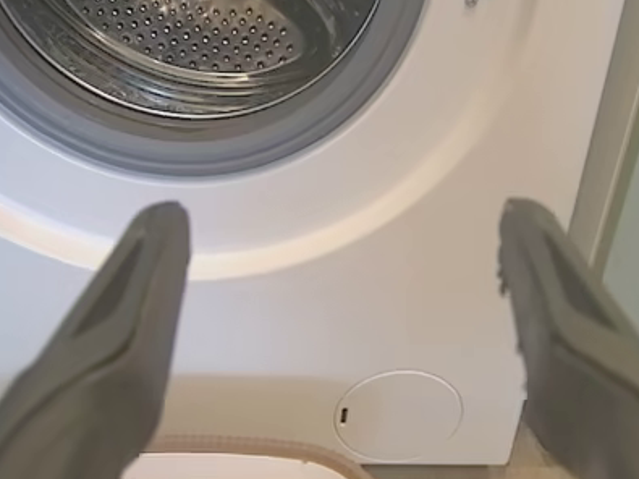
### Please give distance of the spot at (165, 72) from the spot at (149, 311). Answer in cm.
Roughly 46.4 centimeters.

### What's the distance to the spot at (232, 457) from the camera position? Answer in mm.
Close to 593 millimeters.

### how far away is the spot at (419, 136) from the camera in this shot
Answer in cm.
It's about 56.5 centimeters away.

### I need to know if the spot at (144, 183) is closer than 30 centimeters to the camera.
No.

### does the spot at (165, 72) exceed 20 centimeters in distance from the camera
Yes.

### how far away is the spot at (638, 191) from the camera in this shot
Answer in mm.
585 millimeters from the camera.

